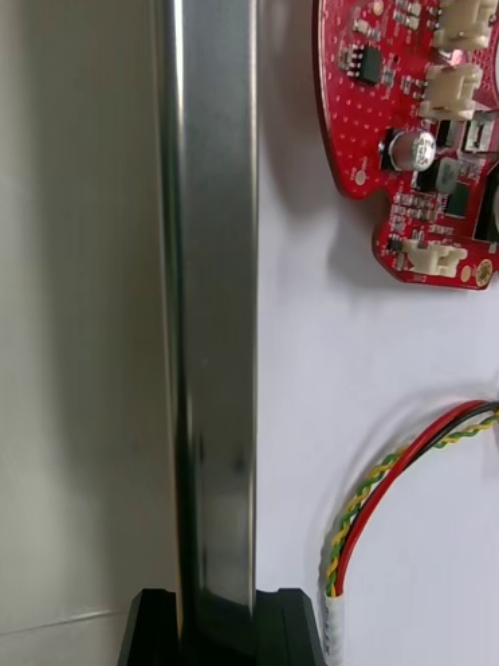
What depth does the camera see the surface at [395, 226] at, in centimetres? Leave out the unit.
13.1
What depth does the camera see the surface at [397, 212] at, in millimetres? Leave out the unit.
130
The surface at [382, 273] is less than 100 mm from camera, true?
No.
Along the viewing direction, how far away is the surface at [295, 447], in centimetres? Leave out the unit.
14.3
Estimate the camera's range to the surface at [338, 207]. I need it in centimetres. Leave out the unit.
13.1
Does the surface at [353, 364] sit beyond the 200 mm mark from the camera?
No.
